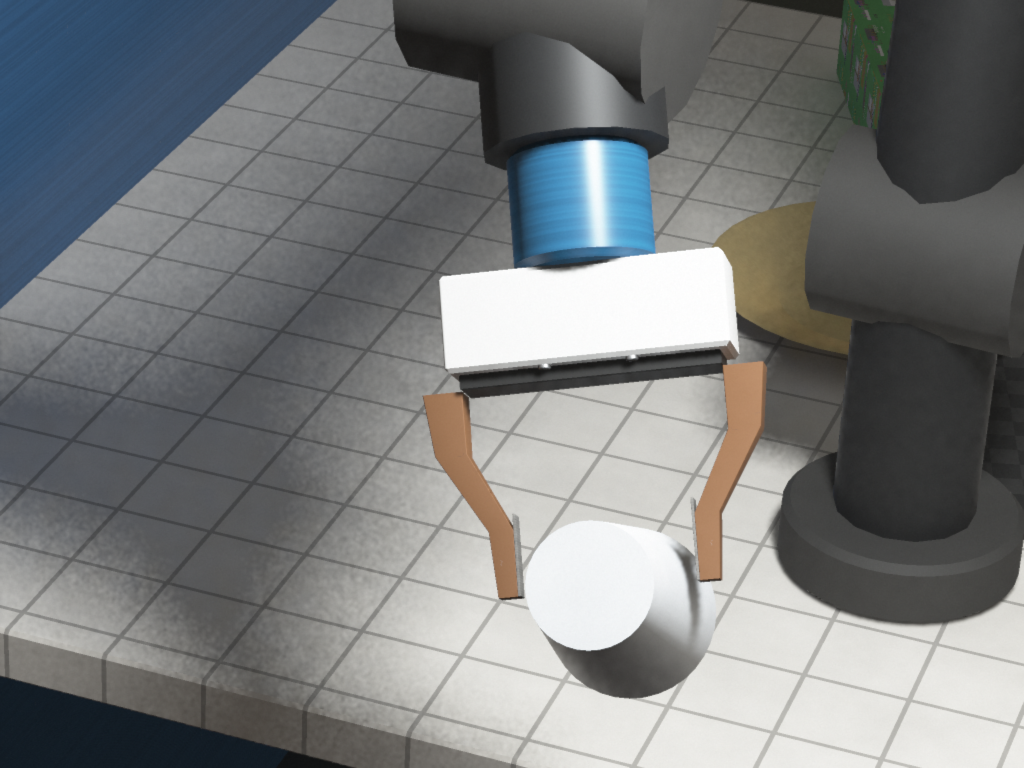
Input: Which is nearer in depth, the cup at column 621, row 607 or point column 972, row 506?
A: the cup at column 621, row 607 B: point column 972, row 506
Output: A
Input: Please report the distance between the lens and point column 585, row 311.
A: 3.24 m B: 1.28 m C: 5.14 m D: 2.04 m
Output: B
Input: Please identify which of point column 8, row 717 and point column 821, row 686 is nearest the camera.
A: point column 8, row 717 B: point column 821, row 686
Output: B
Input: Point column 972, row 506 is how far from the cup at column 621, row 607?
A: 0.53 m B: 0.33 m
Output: A
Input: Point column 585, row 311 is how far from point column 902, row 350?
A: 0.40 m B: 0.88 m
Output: A
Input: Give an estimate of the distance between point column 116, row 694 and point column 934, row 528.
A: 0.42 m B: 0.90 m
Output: A
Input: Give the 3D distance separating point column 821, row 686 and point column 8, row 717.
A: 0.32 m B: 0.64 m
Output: B
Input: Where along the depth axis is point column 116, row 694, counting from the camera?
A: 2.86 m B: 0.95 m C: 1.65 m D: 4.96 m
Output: C
